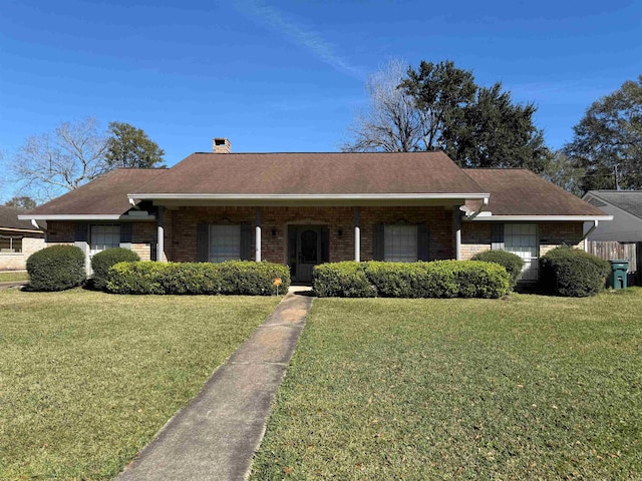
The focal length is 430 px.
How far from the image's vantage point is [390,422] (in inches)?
137

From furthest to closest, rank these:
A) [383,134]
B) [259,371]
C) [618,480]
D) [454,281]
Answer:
[383,134] → [454,281] → [259,371] → [618,480]

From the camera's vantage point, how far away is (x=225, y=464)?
2.89 m

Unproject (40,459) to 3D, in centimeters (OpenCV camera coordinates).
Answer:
(-191, 149, 291)

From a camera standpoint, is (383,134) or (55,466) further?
(383,134)

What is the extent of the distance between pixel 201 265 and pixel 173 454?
9.11 meters

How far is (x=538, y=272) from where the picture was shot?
1340 centimetres

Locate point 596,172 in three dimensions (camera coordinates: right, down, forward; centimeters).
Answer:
(2549, -627, 3962)

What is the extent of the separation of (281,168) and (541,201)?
28.5ft

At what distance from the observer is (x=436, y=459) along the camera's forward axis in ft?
9.57

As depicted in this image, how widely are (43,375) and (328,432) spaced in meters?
3.36

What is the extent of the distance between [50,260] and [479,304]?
39.1 ft

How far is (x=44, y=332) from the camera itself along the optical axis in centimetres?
680

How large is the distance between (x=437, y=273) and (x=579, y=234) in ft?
19.2

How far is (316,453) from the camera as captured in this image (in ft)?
9.83

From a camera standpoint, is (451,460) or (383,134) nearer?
(451,460)

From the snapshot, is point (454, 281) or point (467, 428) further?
point (454, 281)

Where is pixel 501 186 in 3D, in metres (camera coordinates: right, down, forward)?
(6.42, -1.91, 15.25)

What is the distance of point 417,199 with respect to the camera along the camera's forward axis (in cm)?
1227

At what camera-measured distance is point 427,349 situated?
578 centimetres

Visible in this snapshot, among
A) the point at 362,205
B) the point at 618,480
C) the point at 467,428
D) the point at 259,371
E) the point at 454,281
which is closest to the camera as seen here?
the point at 618,480

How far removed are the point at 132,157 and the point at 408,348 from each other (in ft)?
146

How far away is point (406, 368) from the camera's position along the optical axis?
16.2 ft
